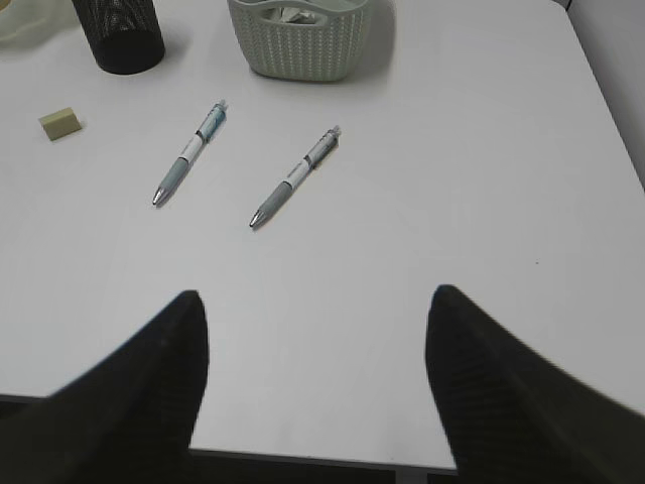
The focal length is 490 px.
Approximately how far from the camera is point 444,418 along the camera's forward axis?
11.1 centimetres

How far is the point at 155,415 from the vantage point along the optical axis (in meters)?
0.087

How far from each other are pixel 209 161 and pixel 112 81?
0.565ft

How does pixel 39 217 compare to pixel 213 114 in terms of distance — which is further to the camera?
pixel 213 114

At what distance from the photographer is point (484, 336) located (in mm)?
93

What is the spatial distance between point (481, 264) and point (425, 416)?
0.135 m

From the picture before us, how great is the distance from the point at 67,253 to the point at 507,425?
408mm

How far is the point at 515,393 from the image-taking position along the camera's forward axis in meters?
0.076

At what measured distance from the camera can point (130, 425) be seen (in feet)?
0.248

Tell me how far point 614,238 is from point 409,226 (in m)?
0.172

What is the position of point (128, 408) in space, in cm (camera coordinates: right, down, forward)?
(-2.9, 2.8, 7.5)

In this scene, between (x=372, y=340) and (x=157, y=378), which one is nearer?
(x=157, y=378)

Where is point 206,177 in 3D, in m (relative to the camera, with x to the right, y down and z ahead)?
(-0.110, -0.042, 0.459)

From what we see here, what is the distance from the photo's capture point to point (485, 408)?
87 millimetres

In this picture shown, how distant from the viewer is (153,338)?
9.4cm

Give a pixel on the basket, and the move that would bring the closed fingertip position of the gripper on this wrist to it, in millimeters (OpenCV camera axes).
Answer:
(307,46), offset (-16, -204, 381)

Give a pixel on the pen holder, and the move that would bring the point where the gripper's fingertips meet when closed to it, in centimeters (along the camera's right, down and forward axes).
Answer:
(118, 29), offset (-21.3, -22.6, 39.6)

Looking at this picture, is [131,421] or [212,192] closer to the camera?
[131,421]

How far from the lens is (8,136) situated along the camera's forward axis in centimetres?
49.1
